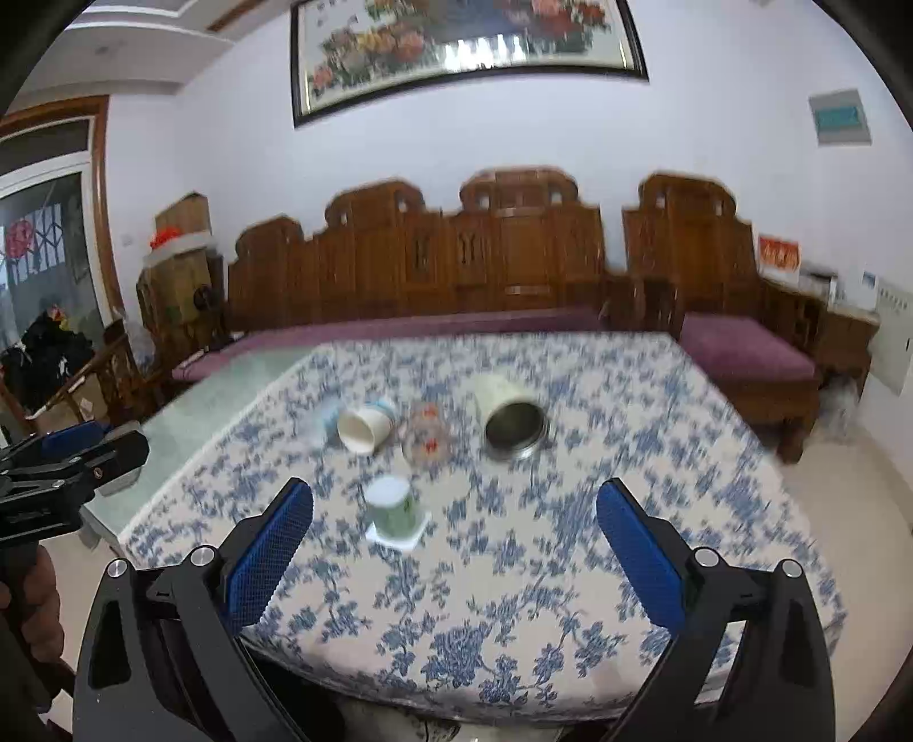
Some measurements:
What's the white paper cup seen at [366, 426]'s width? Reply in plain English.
Roughly 3.5 in.

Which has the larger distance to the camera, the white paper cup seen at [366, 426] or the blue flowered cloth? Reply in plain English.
The white paper cup is deeper.

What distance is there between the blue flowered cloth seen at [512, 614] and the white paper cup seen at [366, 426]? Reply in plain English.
My estimate is 12.8 in.

